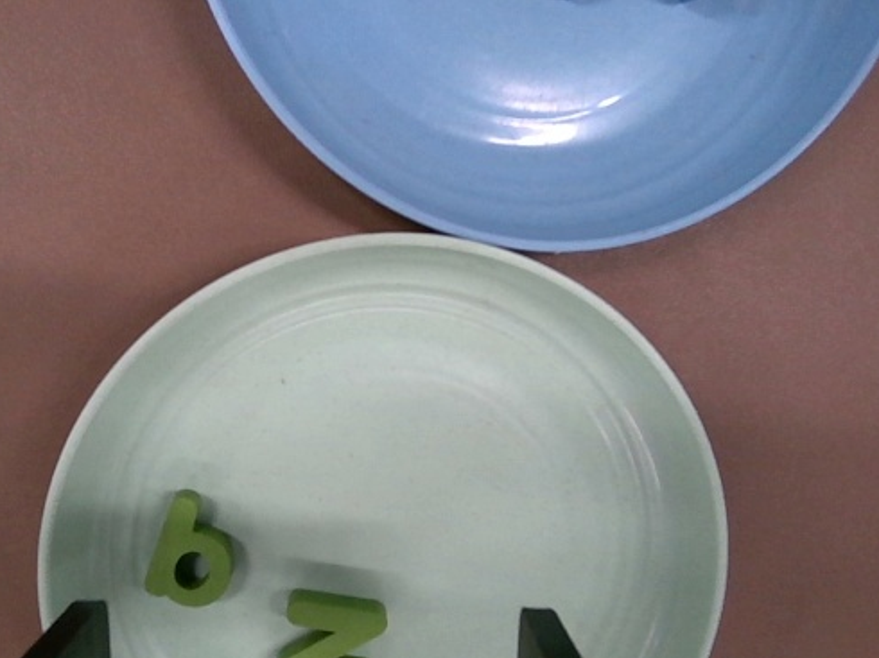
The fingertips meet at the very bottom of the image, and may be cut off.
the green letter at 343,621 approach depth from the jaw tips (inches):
1.9
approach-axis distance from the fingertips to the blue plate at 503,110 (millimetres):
50
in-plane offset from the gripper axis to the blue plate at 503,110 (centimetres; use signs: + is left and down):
(-5.2, -13.6)
